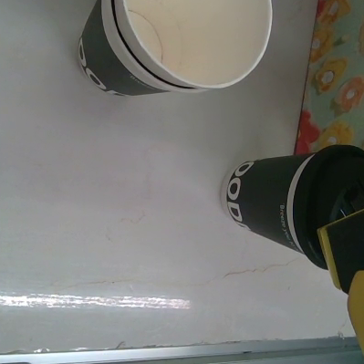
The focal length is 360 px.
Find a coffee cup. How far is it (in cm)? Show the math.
Position in the image: (268, 203)
Opposite edges: (263, 236), (345, 145)
Span in the image = sqrt((345 - 263)^2 + (236 - 145)^2) = 122 px
True span ≈ 9.4 cm
Distance from the camera = focal length * true span / span in the image = 360 * 9.4 / 122 = 27.7 cm
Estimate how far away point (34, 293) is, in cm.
25.9
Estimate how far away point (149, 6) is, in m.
0.26
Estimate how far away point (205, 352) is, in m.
0.33
